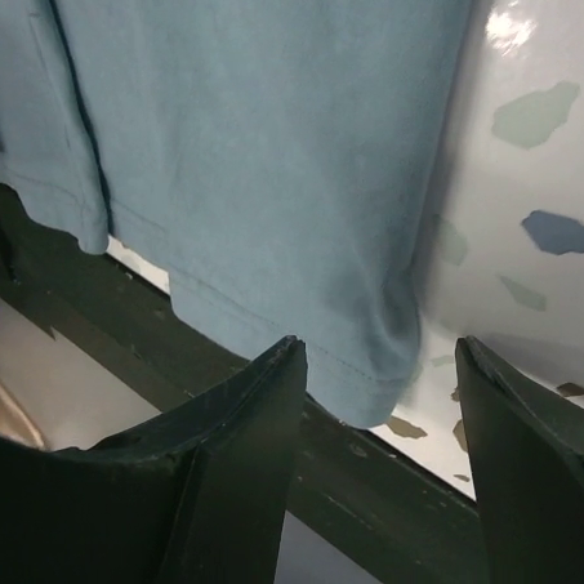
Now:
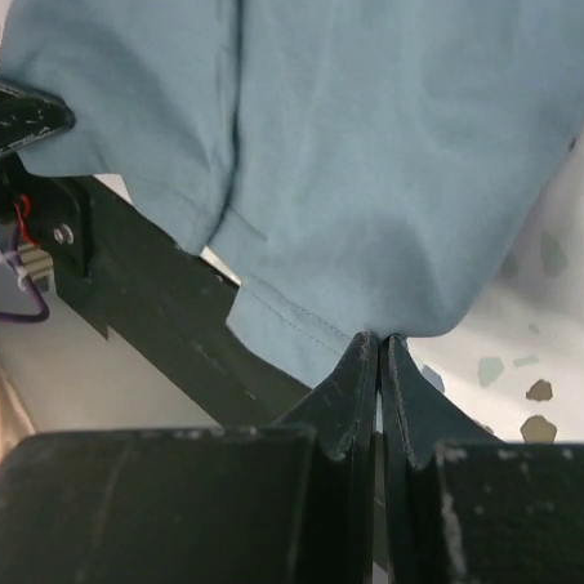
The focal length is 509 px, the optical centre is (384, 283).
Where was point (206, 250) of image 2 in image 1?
[113, 244]
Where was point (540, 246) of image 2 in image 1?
[435, 229]
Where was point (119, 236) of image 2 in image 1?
[30, 235]
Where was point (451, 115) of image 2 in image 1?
[291, 74]
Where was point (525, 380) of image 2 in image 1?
[447, 381]
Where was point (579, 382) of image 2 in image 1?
hidden
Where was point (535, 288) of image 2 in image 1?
[438, 278]
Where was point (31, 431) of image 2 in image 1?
[26, 422]
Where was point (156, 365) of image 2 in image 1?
[102, 364]
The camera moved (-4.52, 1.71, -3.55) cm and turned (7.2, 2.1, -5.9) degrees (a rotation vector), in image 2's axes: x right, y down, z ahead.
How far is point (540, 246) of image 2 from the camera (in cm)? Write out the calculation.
Same point in image 1: (435, 229)
Lens distortion: small
With the camera's turn undone = (435, 229) rotated by (-7.2, -2.1, 5.9) degrees = (418, 298)
Disparity in x = 418 - 540 = -122 px
Pixels from centre = 418 - 384 = 34 px
Depth = (focal length * move right - pixels from centre * move ahead) / disparity = (509 * (-4.52) - 34 * (-3.55)) / (-122) = (-2300.68 - (-120.7)) / (-122) = -2179.98 / (-122) = 17.9 cm
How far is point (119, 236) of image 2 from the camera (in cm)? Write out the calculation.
Same point in image 1: (30, 235)
Lens distortion: small
With the camera's turn undone = (30, 235) rotated by (-7.2, -2.1, 5.9) degrees = (9, 261)
Disparity in x = 9 - 119 = -110 px
Pixels from centre = 9 - 384 = -375 px
Depth = (focal length * move right - pixels from centre * move ahead) / disparity = (509 * (-4.52) - (-375) * (-3.55)) / (-110) = (-2300.68 - 1331.25) / (-110) = -3631.93 / (-110) = 33.0 cm
